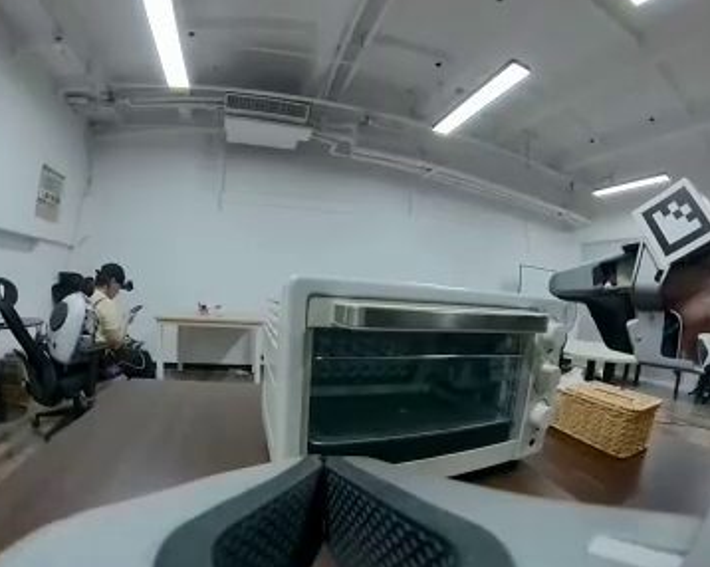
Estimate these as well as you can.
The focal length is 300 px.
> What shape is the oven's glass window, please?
The oven's glass window is rectangular.
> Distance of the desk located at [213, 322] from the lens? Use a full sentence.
The distance between the lens and the desk located at [213, 322] is 2.56 meters.
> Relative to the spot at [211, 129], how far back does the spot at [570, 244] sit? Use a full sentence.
Relative to the spot at [211, 129], the spot at [570, 244] is further back by 2.14 meters.
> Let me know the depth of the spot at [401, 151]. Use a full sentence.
The spot at [401, 151] lies at roughly 4.06 meters from the camera.
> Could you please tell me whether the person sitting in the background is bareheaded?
No, they're wearing a cap.
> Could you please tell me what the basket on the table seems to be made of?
It seems to be made of woven wicker or a similar material.
